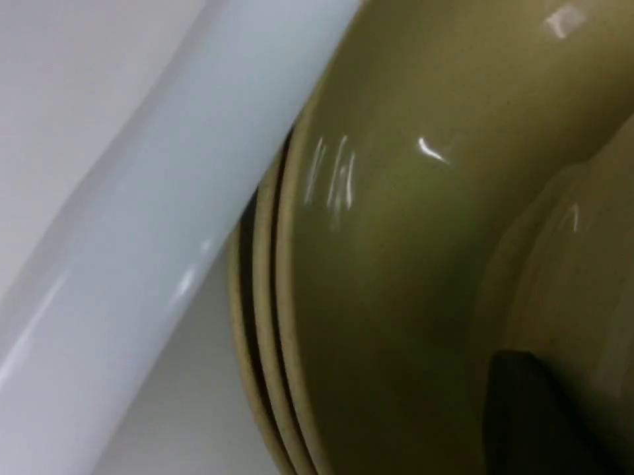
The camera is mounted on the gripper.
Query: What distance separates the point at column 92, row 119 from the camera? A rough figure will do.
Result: Approximately 9 inches.
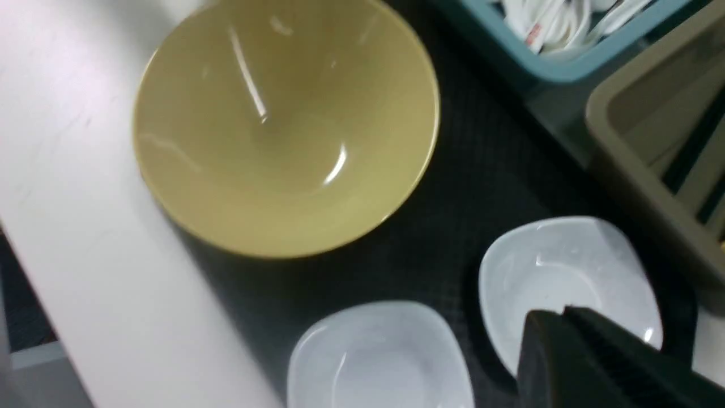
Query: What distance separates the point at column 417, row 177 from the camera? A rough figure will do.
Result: Approximately 14 inches.
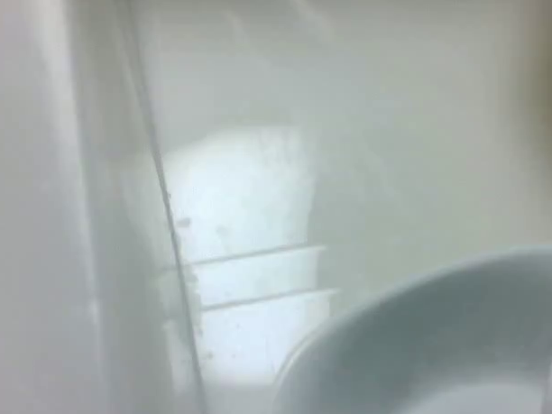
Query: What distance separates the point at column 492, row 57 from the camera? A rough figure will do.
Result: Approximately 14 inches.
